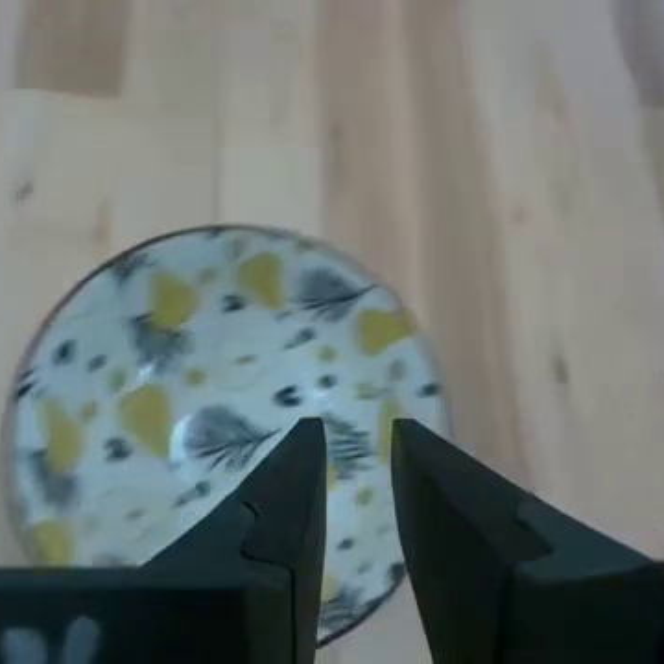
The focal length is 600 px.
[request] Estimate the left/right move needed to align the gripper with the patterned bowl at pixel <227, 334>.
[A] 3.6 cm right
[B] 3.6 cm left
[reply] B
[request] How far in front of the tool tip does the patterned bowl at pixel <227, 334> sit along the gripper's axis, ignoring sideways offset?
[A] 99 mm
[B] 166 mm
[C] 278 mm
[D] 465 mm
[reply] A
